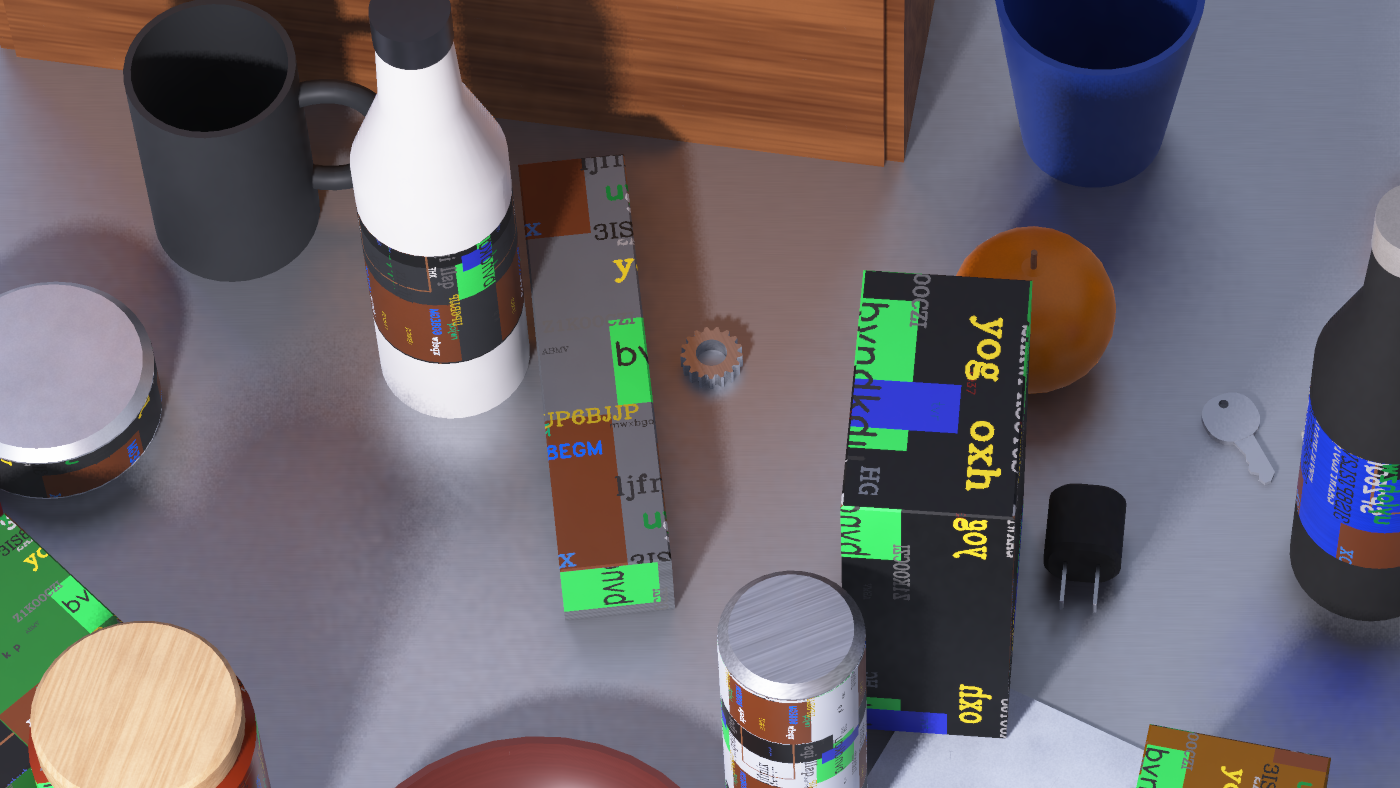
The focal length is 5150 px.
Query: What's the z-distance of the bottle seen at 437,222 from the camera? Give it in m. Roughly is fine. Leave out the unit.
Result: 1.9
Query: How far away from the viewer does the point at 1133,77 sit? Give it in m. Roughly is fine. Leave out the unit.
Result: 2.0
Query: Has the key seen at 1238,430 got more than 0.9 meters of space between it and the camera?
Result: yes
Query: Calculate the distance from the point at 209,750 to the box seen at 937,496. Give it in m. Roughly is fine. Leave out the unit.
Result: 0.3
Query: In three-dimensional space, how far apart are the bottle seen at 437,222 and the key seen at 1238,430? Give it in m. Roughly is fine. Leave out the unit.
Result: 0.3
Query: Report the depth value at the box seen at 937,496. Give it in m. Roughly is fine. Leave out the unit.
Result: 1.8
